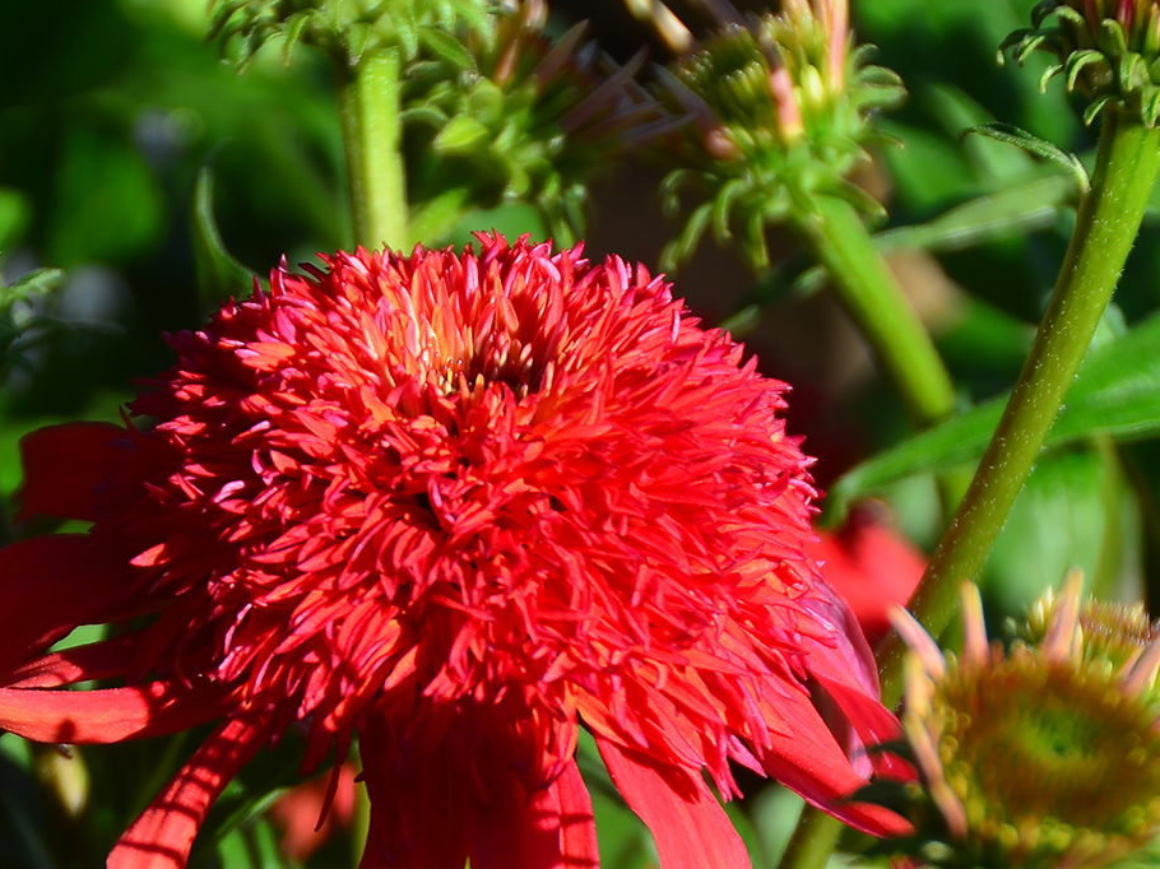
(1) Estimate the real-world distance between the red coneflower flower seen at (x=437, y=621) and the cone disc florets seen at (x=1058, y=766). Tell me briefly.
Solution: ~2.3 inches
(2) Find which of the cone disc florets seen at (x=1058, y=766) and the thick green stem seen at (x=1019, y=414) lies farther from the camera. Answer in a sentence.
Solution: My answer is the thick green stem.
